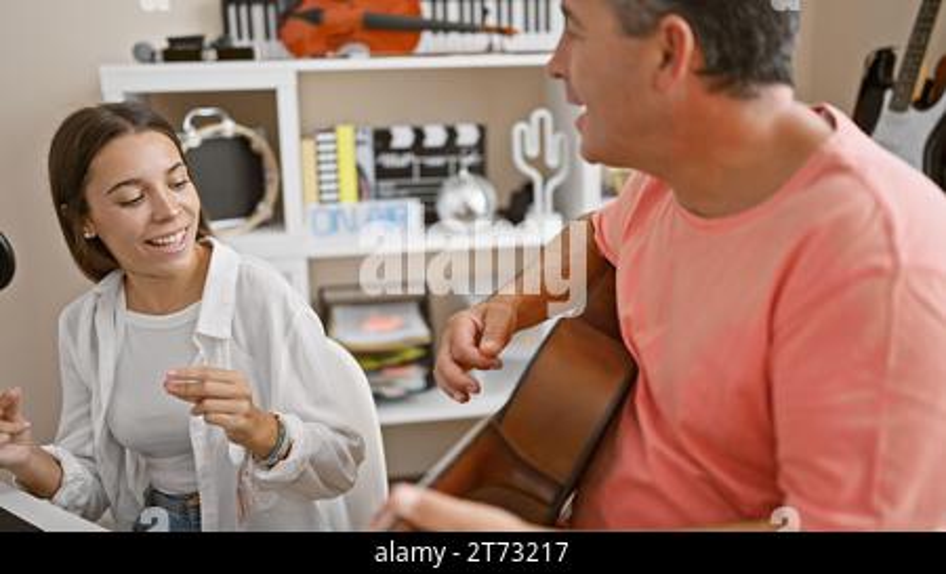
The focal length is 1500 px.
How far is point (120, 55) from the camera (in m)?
2.551
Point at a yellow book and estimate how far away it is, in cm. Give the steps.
Position in the image: (347, 165)
Edge pixels: (345, 125), (347, 202)
Apparent size = sqrt((347 - 345)^2 + (202 - 125)^2) = 77 px
Physical size: about 21.4 cm
Distance from the camera = focal length * physical size / apparent size = 1500 * 21.4 / 77 = 416.9 cm
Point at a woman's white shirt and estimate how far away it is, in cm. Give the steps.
Position in the image: (223, 341)
Edge pixels: (64, 387), (362, 442)
Apparent size = sqrt((362 - 64)^2 + (442 - 387)^2) = 303 px
Physical size: about 52.4 cm
Distance from the camera = focal length * physical size / apparent size = 1500 * 52.4 / 303 = 259.4 cm
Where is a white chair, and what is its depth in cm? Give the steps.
Position in the image: (371, 436)
Edge pixels: (343, 347), (366, 526)
Apparent size = sqrt((366 - 343)^2 + (526 - 347)^2) = 180 px
Physical size: about 33.2 cm
Distance from the camera = focal length * physical size / apparent size = 1500 * 33.2 / 180 = 276.7 cm
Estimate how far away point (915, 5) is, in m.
2.772
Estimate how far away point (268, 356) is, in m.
2.591
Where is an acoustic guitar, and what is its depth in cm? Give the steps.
Position in the image: (545, 419)
Edge pixels: (408, 528), (612, 270)
Apparent size = sqrt((612 - 408)^2 + (528 - 270)^2) = 329 px
Physical size: about 53.5 cm
Distance from the camera = focal length * physical size / apparent size = 1500 * 53.5 / 329 = 243.9 cm
